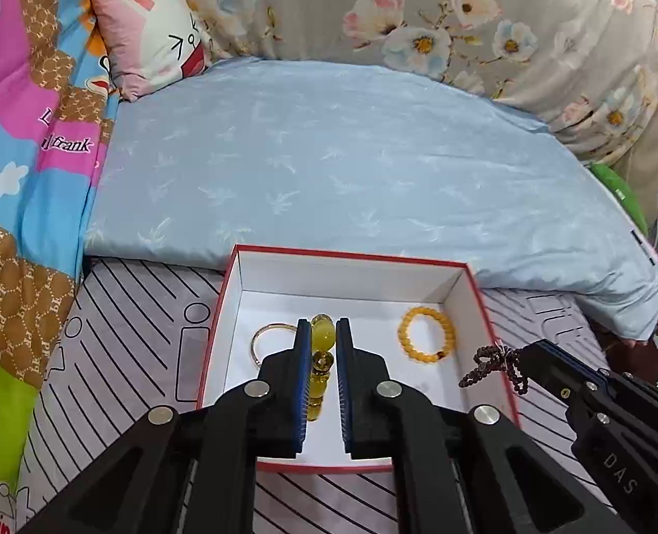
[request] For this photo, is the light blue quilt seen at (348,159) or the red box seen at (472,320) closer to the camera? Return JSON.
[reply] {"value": "red box"}
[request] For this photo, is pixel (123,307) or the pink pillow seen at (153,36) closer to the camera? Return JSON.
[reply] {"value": "pixel (123,307)"}
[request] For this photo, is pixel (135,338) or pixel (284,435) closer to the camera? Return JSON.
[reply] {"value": "pixel (284,435)"}
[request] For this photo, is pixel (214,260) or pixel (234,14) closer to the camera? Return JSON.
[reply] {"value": "pixel (214,260)"}
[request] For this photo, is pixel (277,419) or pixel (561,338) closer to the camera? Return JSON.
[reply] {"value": "pixel (277,419)"}
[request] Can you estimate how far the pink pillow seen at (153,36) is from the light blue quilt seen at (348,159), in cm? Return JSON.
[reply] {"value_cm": 58.1}
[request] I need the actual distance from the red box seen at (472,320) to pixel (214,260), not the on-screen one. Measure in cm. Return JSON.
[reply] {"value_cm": 26.0}
